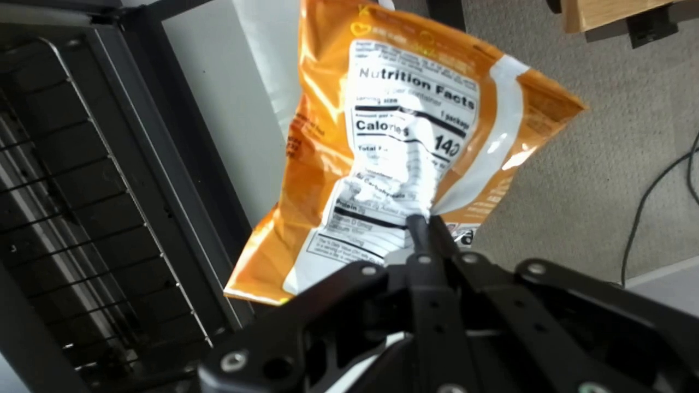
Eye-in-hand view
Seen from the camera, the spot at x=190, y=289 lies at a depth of 33 cm.
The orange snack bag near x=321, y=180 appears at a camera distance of 16 cm.
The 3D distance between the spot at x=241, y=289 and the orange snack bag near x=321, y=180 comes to 6 cm.
